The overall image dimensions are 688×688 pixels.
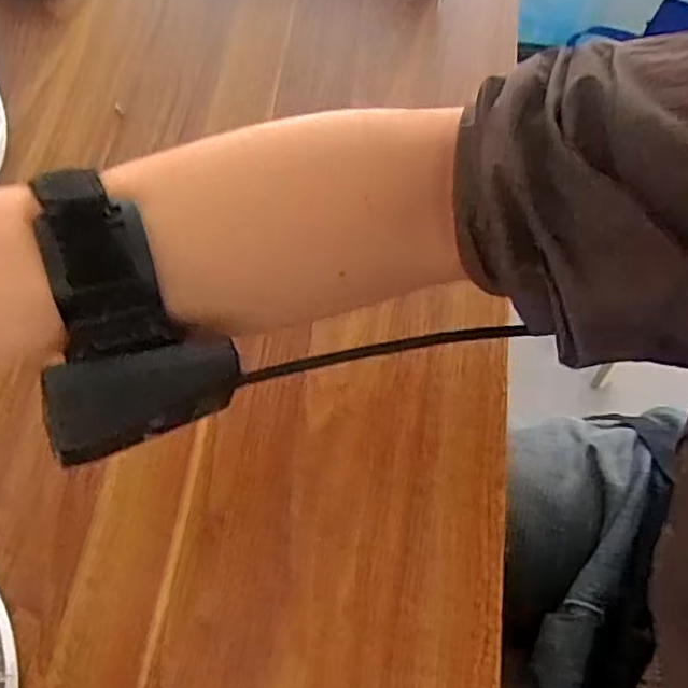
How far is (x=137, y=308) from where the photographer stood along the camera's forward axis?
0.25 meters

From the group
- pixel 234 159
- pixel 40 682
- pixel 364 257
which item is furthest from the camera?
pixel 40 682

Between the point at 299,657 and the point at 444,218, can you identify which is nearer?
the point at 444,218

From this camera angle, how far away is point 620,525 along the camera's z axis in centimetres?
45.7

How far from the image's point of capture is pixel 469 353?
1.380ft

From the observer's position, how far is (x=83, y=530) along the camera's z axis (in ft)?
1.21

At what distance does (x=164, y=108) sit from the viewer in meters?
0.52

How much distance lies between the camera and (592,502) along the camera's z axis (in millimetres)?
467

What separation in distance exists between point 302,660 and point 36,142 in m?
0.40

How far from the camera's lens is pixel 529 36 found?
151.3 cm

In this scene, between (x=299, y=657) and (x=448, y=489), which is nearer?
(x=299, y=657)

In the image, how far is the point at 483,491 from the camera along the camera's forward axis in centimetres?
38.9

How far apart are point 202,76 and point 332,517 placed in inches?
15.49

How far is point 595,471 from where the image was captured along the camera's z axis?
18.89 inches

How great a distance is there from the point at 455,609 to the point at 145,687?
16.0 cm

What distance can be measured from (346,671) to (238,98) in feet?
1.49

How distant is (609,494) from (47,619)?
35.2cm

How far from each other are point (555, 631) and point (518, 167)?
32.5 cm

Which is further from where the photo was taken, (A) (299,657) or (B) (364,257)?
(A) (299,657)

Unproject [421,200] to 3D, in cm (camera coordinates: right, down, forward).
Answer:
(3.1, -5.7, 27.7)

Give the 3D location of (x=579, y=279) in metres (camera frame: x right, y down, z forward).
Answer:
(0.079, -0.022, 0.236)

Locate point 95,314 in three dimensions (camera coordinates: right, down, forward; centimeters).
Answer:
(-8.9, -1.0, 24.2)

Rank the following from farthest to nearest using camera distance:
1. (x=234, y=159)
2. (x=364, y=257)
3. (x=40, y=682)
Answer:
(x=40, y=682)
(x=364, y=257)
(x=234, y=159)
